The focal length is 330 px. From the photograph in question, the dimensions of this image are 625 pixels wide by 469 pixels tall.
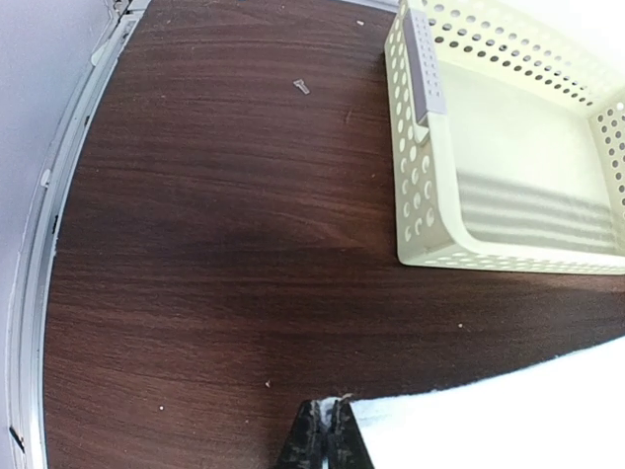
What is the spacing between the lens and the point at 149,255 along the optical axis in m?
0.186

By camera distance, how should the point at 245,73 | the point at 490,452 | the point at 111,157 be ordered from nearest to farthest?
1. the point at 490,452
2. the point at 111,157
3. the point at 245,73

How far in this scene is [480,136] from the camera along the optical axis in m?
0.241

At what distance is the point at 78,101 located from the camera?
0.753 feet

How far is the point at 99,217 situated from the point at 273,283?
0.404 feet

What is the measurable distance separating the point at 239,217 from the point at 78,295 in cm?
11.7

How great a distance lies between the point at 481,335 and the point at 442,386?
0.045 metres

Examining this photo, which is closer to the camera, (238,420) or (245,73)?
(238,420)

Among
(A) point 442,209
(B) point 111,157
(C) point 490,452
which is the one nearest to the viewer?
(A) point 442,209

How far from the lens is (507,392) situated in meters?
0.175

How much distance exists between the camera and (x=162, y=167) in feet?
0.660

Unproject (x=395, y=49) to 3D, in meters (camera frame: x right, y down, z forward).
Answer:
(0.061, -0.139, 0.219)

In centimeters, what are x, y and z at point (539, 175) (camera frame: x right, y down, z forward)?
(20.0, -5.4, 24.3)

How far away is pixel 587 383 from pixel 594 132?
0.272 m

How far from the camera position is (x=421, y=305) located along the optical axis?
202 millimetres

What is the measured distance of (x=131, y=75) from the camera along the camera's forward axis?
0.217m

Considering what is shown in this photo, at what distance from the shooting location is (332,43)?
0.248 m

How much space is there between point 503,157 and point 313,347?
21.1 cm

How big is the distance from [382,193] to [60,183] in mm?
246

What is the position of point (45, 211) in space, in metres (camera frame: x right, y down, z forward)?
(-0.206, -0.019, 0.200)

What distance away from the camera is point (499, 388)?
0.577 feet

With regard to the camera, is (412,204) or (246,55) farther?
(246,55)
